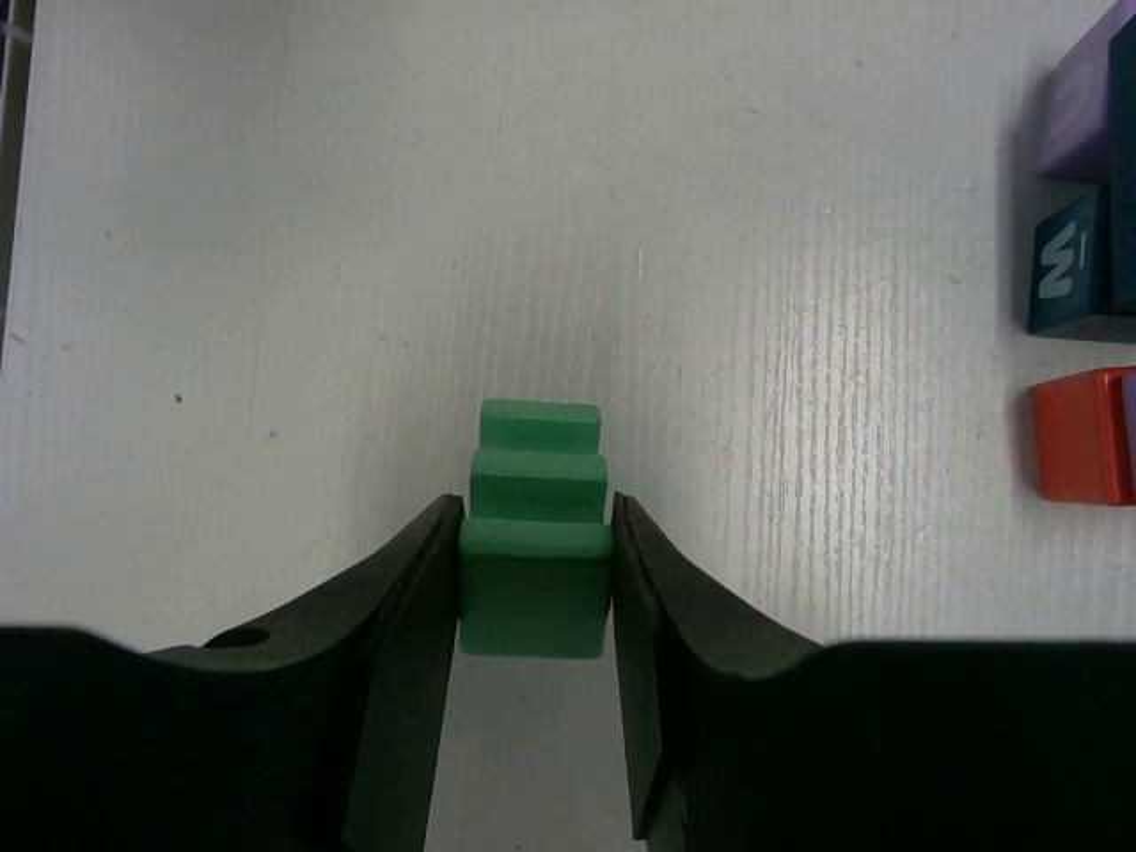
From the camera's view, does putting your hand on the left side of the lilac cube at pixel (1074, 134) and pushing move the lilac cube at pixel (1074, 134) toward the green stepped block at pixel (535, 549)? no
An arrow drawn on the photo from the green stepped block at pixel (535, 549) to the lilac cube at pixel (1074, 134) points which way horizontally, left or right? right
